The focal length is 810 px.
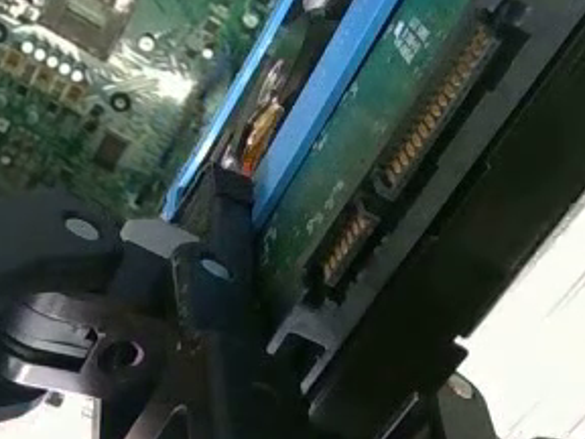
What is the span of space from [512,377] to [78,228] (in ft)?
1.693

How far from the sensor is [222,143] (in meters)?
0.205

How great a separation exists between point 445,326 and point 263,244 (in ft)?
0.127

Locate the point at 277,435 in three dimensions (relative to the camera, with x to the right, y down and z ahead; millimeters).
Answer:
(-2, 23, 83)

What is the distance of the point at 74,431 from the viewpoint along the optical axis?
577 mm

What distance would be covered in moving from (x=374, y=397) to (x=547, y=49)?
54 millimetres

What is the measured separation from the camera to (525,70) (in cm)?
10.2

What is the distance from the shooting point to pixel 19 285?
0.094 metres

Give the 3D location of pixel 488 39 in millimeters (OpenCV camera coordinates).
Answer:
(24, -22, 105)

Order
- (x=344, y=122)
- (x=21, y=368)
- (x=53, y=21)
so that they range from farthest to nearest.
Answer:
1. (x=53, y=21)
2. (x=344, y=122)
3. (x=21, y=368)

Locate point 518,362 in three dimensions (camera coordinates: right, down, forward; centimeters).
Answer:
(15.9, 10.1, 57.2)

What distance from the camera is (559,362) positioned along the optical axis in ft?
1.883

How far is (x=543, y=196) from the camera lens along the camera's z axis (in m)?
0.108

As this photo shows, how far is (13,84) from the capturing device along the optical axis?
44.4 centimetres

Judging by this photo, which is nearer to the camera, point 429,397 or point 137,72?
point 429,397

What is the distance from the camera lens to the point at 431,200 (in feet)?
0.359

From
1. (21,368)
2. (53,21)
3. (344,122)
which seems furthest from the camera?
(53,21)

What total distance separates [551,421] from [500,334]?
3.66 inches

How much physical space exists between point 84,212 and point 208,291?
21 mm

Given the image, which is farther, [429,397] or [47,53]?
[47,53]

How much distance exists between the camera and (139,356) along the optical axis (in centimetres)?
10.8
